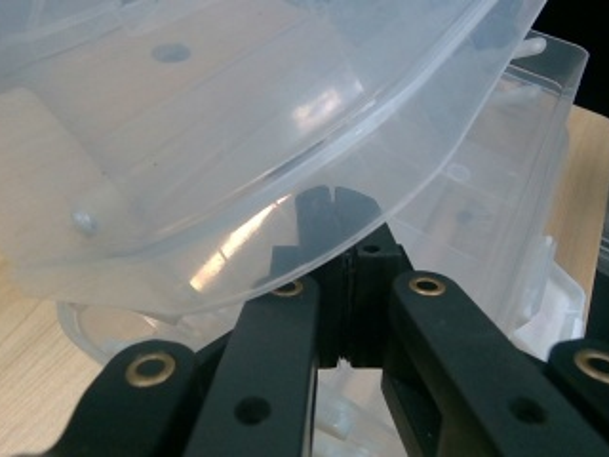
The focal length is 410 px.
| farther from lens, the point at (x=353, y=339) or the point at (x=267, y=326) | The point at (x=353, y=339) |
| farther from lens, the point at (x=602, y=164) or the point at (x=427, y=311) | The point at (x=602, y=164) |
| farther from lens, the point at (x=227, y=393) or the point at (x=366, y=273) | The point at (x=366, y=273) |
